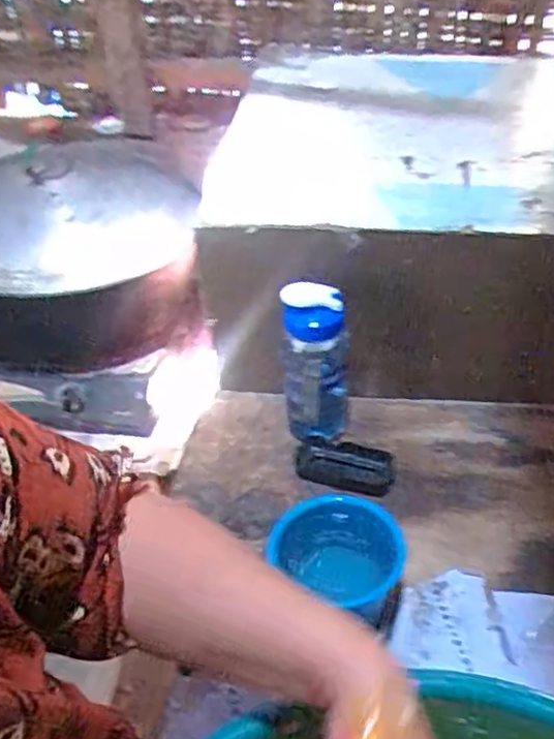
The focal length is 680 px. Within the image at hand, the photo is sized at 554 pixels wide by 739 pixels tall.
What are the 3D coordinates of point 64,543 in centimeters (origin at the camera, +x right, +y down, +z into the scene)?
(-9.9, 8.3, 32.6)

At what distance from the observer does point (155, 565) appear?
36.3 cm

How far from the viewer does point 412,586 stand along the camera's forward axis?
26.03 inches

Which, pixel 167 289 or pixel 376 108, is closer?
pixel 376 108

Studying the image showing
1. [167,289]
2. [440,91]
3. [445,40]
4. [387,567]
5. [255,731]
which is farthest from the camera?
[445,40]

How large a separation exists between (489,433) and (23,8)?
1238mm

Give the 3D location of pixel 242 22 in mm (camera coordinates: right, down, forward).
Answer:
(-62, -676, 1420)

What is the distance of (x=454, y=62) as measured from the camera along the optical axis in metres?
1.086

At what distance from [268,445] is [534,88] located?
678 mm

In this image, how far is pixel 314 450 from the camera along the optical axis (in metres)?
0.800

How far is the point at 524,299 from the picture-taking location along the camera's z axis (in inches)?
30.92

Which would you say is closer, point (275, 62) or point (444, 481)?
point (444, 481)

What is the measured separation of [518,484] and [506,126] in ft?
1.640

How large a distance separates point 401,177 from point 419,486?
38.5cm

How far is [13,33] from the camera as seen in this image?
147.4 cm

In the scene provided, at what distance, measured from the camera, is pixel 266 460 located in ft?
2.656

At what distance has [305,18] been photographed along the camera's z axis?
1.423 metres

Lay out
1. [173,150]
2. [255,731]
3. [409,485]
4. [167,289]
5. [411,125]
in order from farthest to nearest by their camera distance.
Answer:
[173,150] > [167,289] > [411,125] > [409,485] > [255,731]

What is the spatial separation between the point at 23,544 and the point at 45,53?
143.1 cm

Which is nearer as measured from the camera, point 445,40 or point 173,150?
point 445,40

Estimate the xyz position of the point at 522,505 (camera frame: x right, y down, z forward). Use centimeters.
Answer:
(27.7, 15.4, 73.7)

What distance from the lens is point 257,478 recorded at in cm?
80.0

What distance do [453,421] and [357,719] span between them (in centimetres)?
58.4
